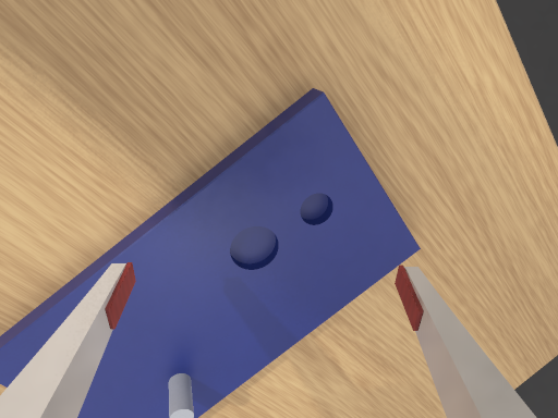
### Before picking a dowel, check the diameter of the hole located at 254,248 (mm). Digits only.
18

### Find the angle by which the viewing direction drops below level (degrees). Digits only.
62

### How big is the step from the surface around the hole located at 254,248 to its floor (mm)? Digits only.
4

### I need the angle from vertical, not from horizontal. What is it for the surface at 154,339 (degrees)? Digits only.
90

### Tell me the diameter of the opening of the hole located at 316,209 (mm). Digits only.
13

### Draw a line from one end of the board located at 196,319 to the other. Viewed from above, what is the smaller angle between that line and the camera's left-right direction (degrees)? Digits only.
35

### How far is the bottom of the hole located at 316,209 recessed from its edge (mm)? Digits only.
5

